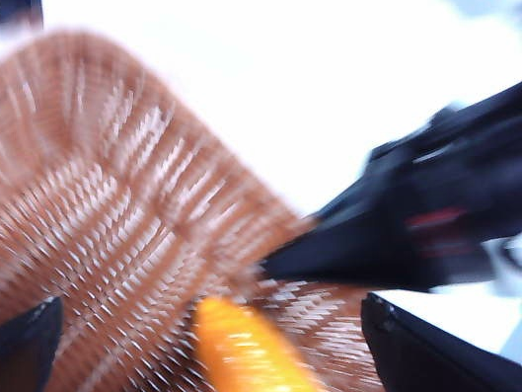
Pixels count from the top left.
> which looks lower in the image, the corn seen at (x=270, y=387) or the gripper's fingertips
the corn seen at (x=270, y=387)
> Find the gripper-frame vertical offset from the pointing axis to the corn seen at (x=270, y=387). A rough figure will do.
down: 8 cm
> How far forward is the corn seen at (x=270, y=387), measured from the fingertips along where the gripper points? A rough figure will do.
7 cm
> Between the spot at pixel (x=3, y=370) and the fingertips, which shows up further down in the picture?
the spot at pixel (x=3, y=370)
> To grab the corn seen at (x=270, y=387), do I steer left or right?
right
